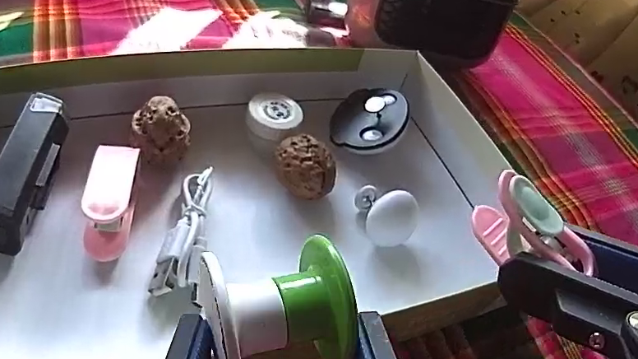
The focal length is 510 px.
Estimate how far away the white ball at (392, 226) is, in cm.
22.4
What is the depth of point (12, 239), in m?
0.17
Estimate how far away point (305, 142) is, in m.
0.22
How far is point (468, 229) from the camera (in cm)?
23.7
